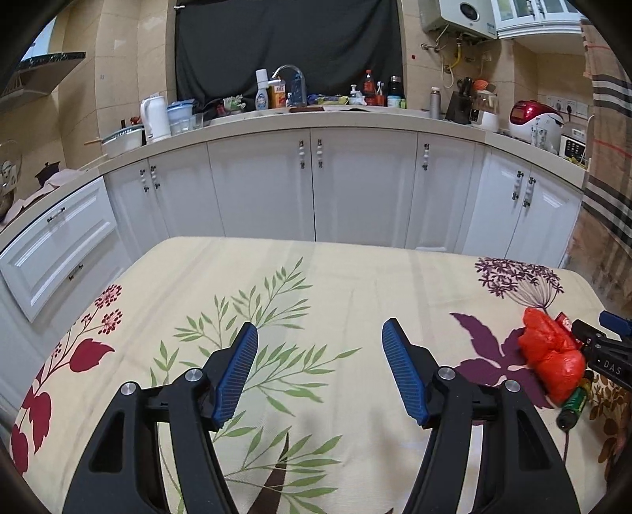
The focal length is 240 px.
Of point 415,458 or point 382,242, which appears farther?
point 382,242

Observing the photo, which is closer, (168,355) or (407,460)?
(407,460)

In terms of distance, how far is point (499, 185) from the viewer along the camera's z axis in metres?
0.769

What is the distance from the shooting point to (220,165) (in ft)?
2.939

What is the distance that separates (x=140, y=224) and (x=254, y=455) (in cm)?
134.6

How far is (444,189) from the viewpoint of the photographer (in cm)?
95.8

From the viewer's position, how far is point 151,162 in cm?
85.3

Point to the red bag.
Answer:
(551, 352)

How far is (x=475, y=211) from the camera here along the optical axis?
0.987 meters

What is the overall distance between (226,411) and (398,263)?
0.257m

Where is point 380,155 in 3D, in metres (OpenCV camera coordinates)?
(0.246, -0.443, 0.882)

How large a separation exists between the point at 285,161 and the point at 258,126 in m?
0.187

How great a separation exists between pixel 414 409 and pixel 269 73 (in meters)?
1.639

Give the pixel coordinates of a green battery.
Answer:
(573,407)

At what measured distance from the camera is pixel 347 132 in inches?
32.70

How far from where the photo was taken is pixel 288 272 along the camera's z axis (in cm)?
28.2

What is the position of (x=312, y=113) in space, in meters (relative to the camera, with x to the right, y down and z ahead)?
(-0.026, -0.564, 0.775)

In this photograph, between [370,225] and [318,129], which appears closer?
[318,129]

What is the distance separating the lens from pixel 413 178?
36.87 inches
